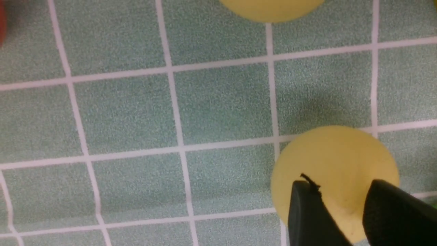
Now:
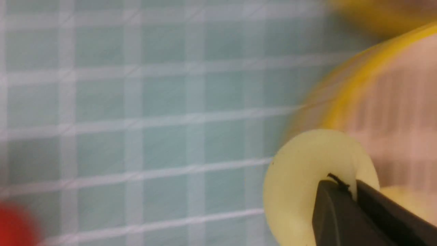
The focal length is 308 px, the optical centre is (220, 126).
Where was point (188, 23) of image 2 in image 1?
out of view
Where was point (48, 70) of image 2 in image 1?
out of view
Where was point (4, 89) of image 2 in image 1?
out of view
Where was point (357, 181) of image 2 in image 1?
on the gripper
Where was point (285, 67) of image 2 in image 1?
out of view
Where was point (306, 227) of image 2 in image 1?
moved
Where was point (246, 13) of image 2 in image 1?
out of view
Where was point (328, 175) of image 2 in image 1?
on the gripper
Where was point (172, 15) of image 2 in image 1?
out of view
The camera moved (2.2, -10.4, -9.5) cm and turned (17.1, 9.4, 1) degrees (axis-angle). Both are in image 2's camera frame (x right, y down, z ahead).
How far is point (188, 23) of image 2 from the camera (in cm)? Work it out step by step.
In image 1: out of view, so can't triangulate
Depth by eye ≈ 24.8 cm
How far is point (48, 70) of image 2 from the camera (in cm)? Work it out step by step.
In image 1: out of view, so can't triangulate
Depth by eye ≈ 23.2 cm
